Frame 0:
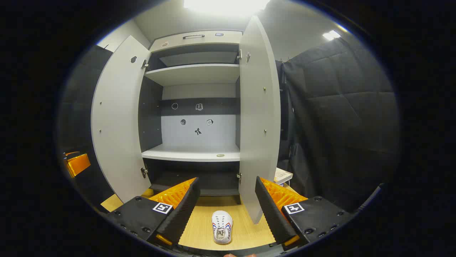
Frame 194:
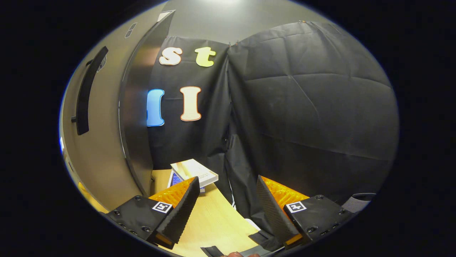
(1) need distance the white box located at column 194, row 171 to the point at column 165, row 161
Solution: Estimated: 30.6 cm.
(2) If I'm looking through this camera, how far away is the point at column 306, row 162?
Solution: About 42.6 cm.
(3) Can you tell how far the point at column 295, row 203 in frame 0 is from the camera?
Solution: Close to 6.3 cm.
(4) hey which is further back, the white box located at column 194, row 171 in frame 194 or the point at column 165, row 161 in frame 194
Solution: Looks like the point at column 165, row 161 in frame 194.
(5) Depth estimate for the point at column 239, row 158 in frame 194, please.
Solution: About 89.6 cm from the camera.
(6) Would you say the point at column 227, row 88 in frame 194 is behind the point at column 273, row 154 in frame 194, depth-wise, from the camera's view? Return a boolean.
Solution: True
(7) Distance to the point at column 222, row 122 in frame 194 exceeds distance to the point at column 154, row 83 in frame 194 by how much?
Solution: Roughly 31.6 cm.
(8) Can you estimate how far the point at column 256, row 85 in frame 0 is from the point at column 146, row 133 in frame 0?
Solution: About 56.3 cm apart.
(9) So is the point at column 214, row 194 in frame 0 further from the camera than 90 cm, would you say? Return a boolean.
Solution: False
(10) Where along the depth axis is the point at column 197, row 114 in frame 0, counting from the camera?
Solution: Estimated at 69.0 cm.
